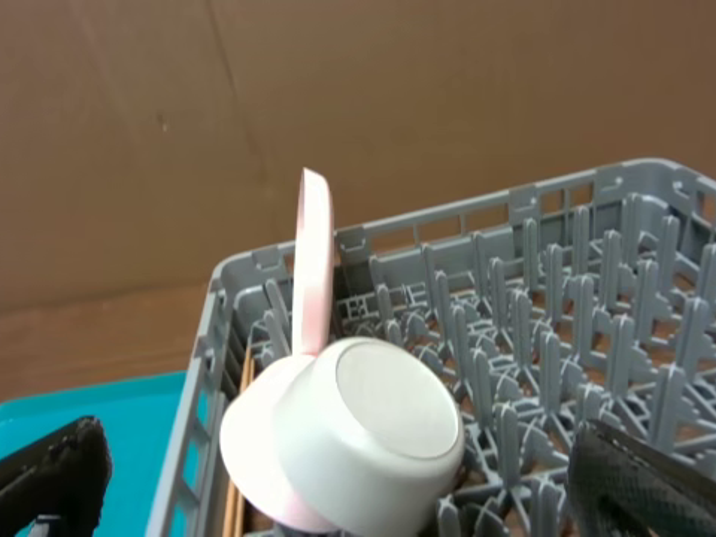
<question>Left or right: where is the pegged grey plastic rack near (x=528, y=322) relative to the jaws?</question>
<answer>right</answer>
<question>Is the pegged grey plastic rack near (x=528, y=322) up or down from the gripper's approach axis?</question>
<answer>down</answer>
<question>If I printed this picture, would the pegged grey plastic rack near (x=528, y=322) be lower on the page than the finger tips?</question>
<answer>no</answer>
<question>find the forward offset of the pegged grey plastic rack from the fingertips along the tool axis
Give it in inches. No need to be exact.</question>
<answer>11</answer>
